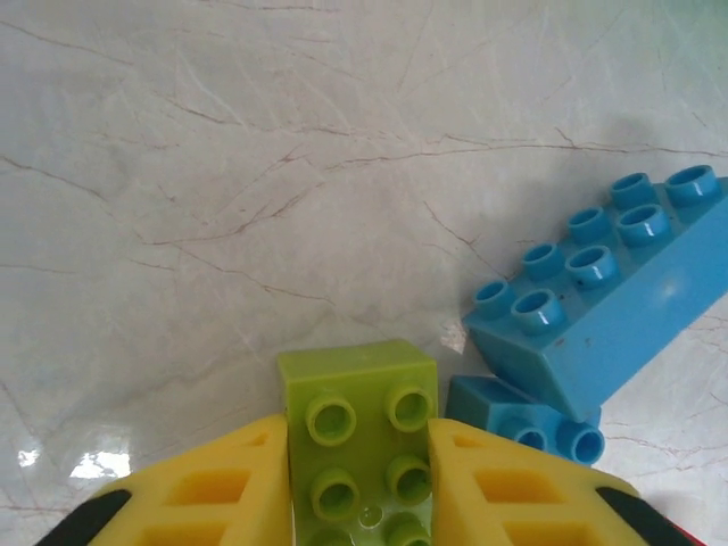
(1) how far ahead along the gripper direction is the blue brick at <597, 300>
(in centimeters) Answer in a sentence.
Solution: Along where the gripper points, the separation between its tips and the blue brick at <597, 300> is 0.9 centimeters.
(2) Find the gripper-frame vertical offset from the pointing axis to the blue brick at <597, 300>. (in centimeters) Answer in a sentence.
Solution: The up/down offset of the blue brick at <597, 300> from the tool axis, in the end effector's frame, is 2.9 centimeters up.
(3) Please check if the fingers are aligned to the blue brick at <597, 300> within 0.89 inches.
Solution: Nope
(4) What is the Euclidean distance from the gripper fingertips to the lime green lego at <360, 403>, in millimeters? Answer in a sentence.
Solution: The gap from the gripper tips to the lime green lego at <360, 403> is around 11 millimeters.
